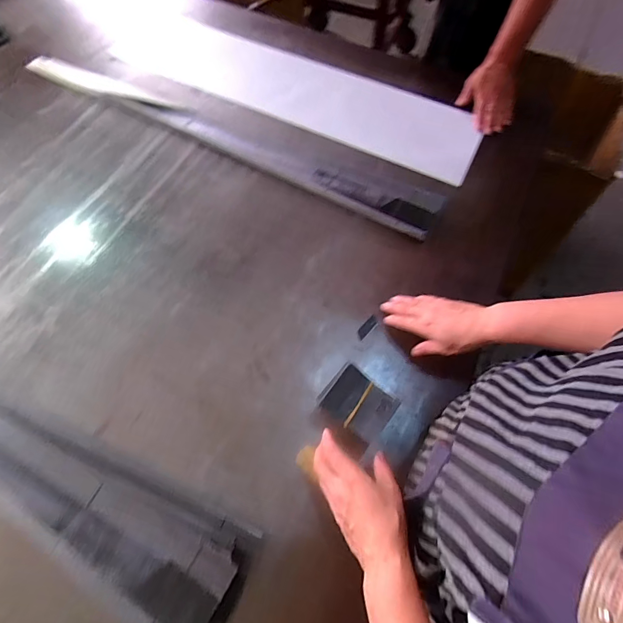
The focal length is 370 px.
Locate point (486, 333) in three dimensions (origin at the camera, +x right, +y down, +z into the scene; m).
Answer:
(0.215, 0.025, 0.445)

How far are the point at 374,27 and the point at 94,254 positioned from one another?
209.3 centimetres

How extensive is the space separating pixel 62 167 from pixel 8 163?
0.421 feet

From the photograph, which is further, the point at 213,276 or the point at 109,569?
the point at 213,276

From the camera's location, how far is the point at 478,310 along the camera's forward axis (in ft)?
1.539

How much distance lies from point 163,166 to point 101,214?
0.151 m

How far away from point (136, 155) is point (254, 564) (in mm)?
728

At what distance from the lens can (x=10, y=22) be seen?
958mm

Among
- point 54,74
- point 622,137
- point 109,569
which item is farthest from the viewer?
point 622,137

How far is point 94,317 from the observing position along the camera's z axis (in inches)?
24.14

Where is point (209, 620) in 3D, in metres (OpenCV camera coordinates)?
(-0.110, 0.337, 0.444)

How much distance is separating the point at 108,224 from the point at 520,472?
723mm

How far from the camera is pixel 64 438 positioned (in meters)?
0.541

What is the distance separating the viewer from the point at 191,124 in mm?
729

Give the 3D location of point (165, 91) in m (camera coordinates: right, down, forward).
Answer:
(-0.316, -0.483, 0.794)

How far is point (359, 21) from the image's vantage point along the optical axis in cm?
193.4

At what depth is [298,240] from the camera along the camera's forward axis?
668 millimetres

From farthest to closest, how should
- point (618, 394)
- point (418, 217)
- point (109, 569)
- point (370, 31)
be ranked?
point (370, 31) > point (418, 217) > point (109, 569) > point (618, 394)

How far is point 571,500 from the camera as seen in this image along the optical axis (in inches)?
7.66

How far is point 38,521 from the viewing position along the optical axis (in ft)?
1.592

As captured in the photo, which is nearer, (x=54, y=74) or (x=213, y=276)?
(x=213, y=276)

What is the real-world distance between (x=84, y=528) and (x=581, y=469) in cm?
53.2

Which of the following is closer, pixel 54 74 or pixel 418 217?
pixel 418 217
